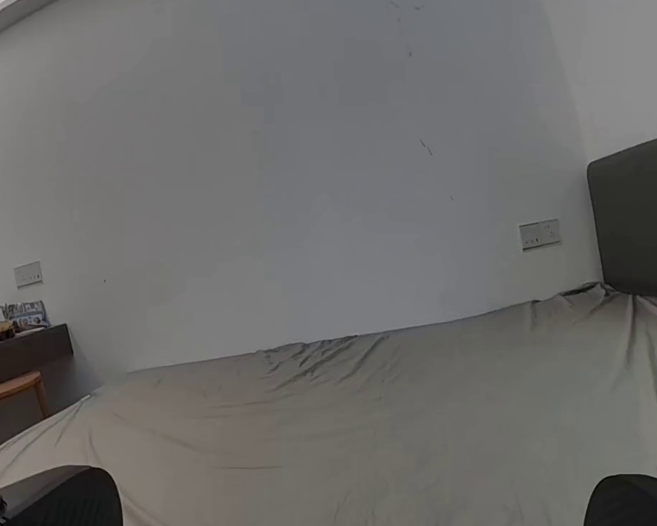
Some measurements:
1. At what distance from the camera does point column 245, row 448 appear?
0.72 metres
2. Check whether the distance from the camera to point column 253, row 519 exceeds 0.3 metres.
yes
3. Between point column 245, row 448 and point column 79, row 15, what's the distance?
2.03 metres
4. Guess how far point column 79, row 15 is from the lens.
1.52 metres
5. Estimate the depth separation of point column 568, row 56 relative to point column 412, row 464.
0.81 metres
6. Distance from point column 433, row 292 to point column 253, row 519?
1.14 metres
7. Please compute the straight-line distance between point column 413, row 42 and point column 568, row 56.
0.66 metres
